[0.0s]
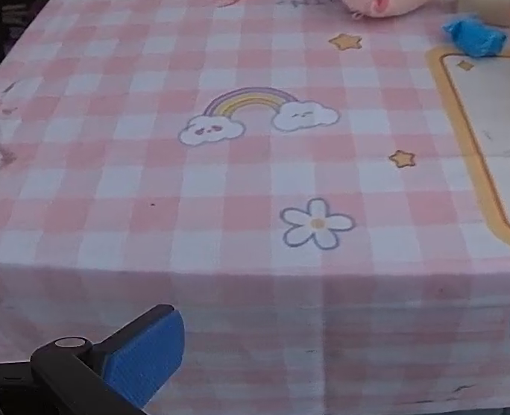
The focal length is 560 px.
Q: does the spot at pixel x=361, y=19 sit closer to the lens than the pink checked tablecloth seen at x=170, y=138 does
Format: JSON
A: {"estimate": false}
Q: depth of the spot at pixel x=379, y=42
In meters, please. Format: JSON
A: {"estimate_m": 0.436}
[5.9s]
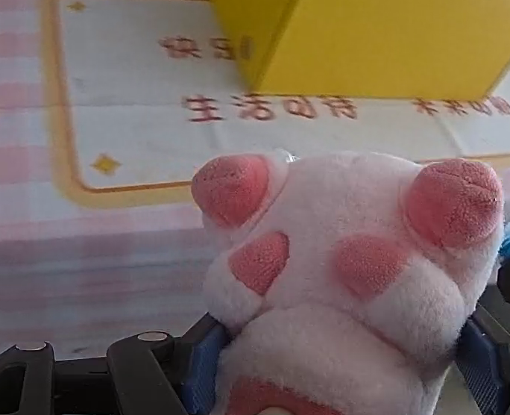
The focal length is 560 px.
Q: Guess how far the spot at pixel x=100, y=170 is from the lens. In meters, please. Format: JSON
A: {"estimate_m": 0.305}
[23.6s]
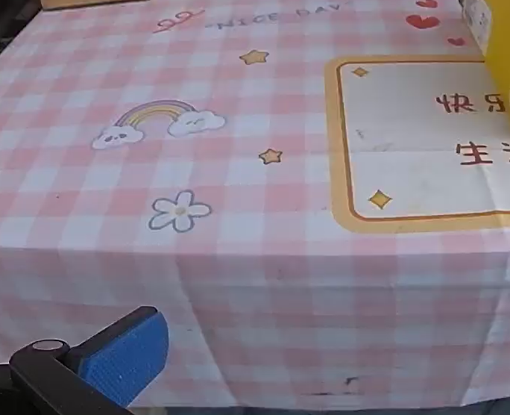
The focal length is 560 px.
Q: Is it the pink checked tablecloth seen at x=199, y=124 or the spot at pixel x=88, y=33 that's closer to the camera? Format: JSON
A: {"estimate": "pink checked tablecloth seen at x=199, y=124"}
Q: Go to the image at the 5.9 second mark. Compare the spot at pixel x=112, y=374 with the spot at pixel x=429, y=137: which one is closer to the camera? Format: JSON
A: {"estimate": "spot at pixel x=112, y=374"}
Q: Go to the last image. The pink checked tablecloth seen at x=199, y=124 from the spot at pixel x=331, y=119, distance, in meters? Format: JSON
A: {"estimate_m": 0.101}
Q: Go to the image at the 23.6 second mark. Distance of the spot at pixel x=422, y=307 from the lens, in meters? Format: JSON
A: {"estimate_m": 0.341}
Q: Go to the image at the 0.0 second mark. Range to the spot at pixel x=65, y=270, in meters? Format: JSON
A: {"estimate_m": 0.294}
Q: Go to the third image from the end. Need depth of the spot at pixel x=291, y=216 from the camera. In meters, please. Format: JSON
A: {"estimate_m": 0.311}
